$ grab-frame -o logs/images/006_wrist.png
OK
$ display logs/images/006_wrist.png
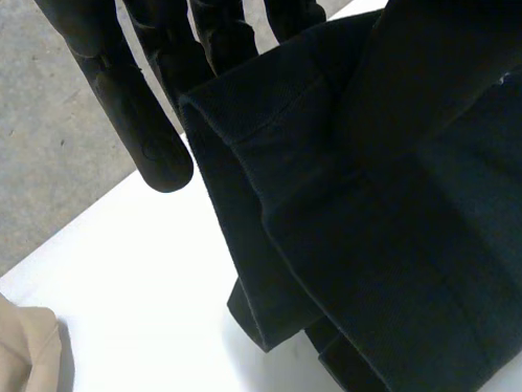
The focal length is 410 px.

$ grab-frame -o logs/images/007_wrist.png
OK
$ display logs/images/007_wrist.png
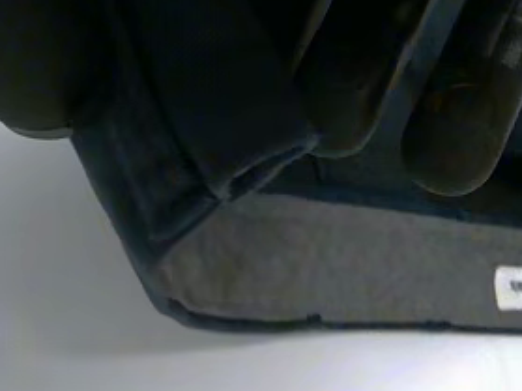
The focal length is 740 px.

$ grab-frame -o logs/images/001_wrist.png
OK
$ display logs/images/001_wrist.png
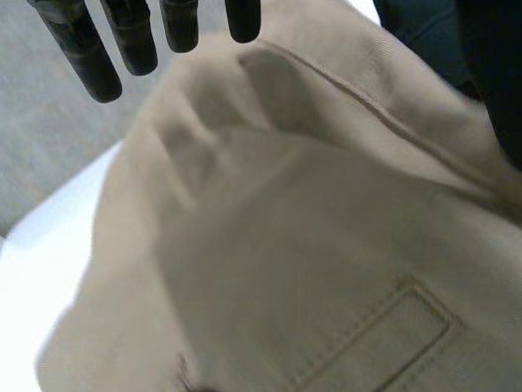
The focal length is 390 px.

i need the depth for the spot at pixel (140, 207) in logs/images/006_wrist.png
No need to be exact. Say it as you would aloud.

fifty centimetres

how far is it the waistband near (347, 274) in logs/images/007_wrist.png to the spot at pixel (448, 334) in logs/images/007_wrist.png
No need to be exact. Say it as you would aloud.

five centimetres

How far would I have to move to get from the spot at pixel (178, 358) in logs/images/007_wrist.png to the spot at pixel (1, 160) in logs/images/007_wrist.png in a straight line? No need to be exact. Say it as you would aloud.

eight centimetres

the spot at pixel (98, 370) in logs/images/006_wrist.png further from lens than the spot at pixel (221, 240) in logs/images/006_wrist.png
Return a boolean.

false

